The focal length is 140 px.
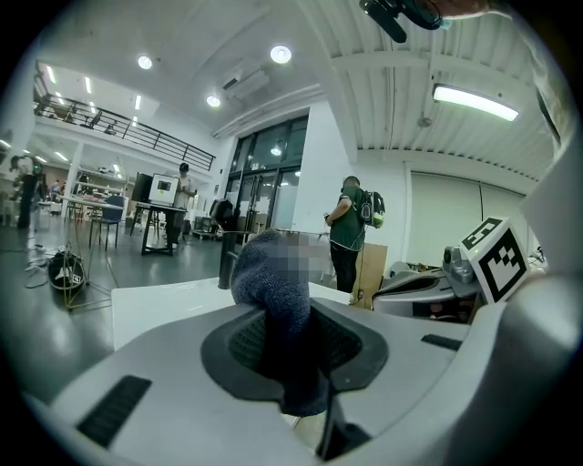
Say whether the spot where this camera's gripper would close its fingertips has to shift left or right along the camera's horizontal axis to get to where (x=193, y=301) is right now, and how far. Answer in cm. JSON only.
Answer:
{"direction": "left", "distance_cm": 24.7}

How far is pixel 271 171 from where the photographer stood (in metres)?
3.994

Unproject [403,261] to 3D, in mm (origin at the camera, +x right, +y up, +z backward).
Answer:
(2139, -575, -2149)

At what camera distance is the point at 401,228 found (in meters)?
2.234

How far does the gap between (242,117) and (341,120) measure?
4198 mm

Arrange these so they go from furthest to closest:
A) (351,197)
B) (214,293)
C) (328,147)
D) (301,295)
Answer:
(328,147) → (351,197) → (214,293) → (301,295)

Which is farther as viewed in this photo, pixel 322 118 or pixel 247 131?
pixel 247 131

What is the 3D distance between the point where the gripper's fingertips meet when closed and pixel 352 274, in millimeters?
1651

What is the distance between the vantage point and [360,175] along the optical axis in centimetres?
262.4

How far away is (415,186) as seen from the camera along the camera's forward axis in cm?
215.5

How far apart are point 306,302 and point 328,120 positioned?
13.736 feet

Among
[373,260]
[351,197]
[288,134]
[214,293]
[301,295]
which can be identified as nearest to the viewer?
[301,295]

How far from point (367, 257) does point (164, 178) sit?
144.90 inches

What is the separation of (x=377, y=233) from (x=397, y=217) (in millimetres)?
509

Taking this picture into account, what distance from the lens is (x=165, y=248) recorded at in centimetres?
192.1

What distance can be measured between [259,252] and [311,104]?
4884 millimetres

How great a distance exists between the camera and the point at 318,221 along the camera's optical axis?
2910mm

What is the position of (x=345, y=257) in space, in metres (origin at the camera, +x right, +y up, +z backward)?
(0.634, -0.293, -1.486)

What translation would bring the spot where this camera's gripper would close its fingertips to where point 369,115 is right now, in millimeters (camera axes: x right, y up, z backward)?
(1260, 1906, -1517)

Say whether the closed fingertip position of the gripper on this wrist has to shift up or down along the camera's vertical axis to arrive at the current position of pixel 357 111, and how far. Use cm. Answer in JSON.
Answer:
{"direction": "up", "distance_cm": 192.1}

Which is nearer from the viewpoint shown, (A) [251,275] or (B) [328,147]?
(A) [251,275]

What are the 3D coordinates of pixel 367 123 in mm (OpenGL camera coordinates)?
(1328, 1846, -1814)

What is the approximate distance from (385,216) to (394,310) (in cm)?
287.8

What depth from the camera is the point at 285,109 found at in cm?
349.6

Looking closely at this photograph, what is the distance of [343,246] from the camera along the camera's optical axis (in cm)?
146.0

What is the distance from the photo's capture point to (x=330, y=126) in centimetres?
291.4

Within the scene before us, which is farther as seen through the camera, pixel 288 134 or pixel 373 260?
pixel 288 134
